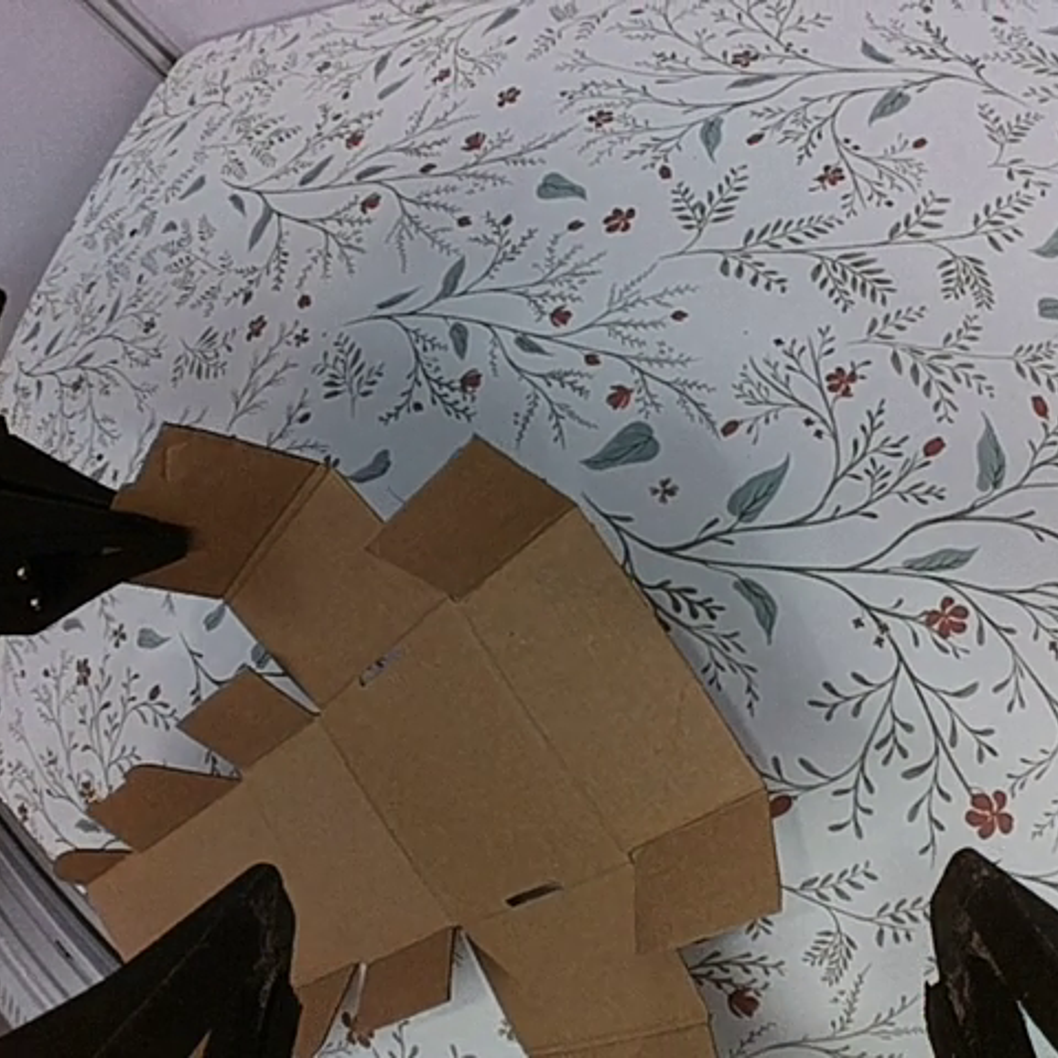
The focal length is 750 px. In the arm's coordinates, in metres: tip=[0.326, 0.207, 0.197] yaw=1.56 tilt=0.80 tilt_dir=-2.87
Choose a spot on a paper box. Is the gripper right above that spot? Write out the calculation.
Paper box: at (468, 750)
Spot straight below the gripper: (739, 824)
Error right in the image ≈ -0.101 m
Error up in the image ≈ 0.027 m
Image right, in the arm's axes = (cos(yaw), sin(yaw)) = (cos(1.56), sin(1.56)) = (0.011, 1.000)
Image up, in the arm's axes = (-sin(yaw), cos(yaw)) = (-1.000, 0.011)
Move = error right × image right + error up × image up = -0.101 × (0.011, 1.000) + 0.027 × (-1.000, 0.011) = (-0.028, -0.101) m
New position = tip + move = (0.326, 0.207) + (-0.028, -0.101) = (0.298, 0.106) m
Length of the move = √((-0.028)² + (-0.101)²) = 0.105 m
Lined up (within 0.02 m)? 0.105 ≥ 0.02, so no
